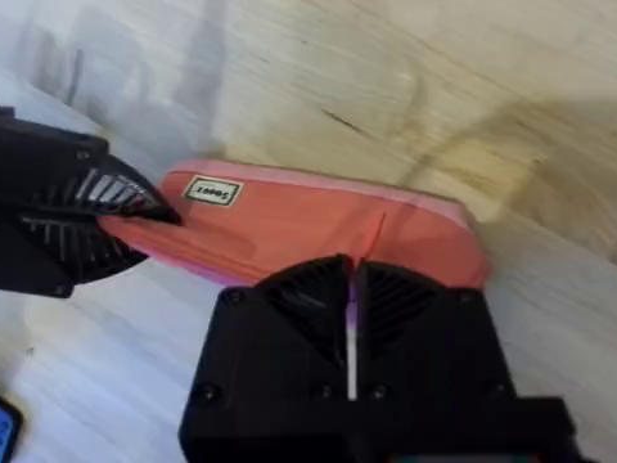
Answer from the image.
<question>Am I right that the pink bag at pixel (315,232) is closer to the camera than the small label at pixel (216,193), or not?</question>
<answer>Yes</answer>
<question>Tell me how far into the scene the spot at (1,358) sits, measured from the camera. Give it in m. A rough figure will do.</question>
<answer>Approximately 0.46 meters</answer>
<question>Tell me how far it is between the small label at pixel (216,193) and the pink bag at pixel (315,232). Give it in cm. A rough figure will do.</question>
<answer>Approximately 9 centimeters</answer>
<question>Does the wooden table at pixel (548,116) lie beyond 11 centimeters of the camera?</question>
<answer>Yes</answer>
